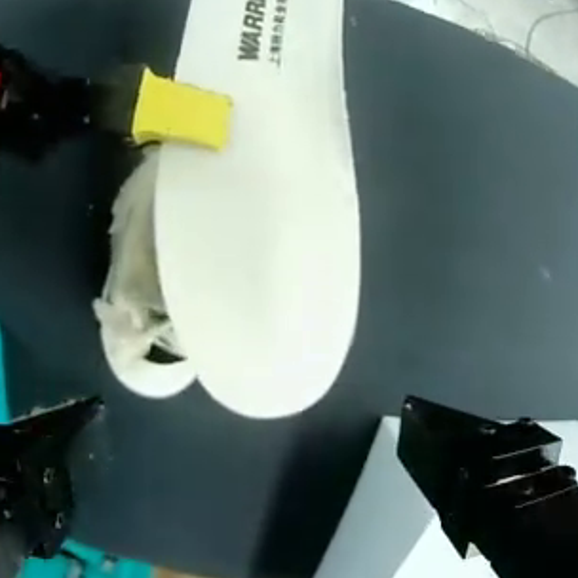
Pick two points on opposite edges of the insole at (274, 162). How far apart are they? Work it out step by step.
Actual size ~ 7.9 cm
Opposite edges: (155, 170), (353, 158)
Apparent size = sqrt((353 - 155)**2 + (170 - 158)**2) = 198 px
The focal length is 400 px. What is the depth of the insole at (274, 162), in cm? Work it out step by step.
Depth = focal length * actual size / apparent size = 400 * 7.9 / 198 = 16.0 cm
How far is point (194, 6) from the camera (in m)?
0.146
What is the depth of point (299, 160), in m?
0.155
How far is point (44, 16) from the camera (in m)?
0.288
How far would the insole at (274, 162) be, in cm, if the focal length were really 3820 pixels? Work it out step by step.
Depth = focal length * actual size / apparent size = 3820 * 7.9 / 198 = 152.4 cm
